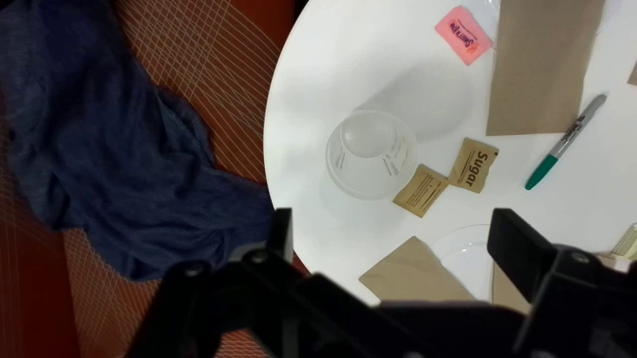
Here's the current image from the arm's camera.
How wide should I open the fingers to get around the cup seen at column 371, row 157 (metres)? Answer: 0.118 metres.
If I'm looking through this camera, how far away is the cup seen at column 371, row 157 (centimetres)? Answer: 47.6 centimetres.
